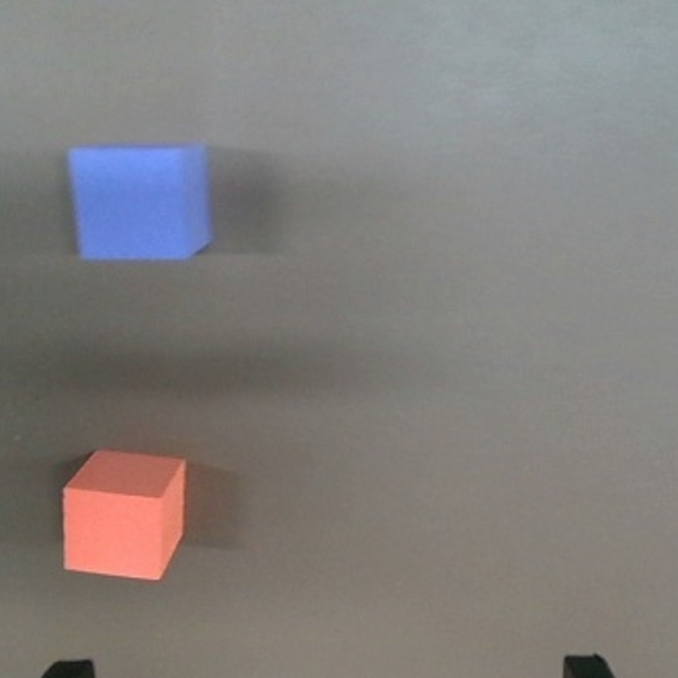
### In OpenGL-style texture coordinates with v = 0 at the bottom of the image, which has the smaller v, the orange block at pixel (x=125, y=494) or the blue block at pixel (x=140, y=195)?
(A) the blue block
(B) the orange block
(B) the orange block

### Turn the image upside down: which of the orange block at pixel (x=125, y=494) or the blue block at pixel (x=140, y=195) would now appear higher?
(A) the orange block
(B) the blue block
(A) the orange block

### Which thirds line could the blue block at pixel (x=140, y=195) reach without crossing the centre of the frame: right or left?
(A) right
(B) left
(B) left

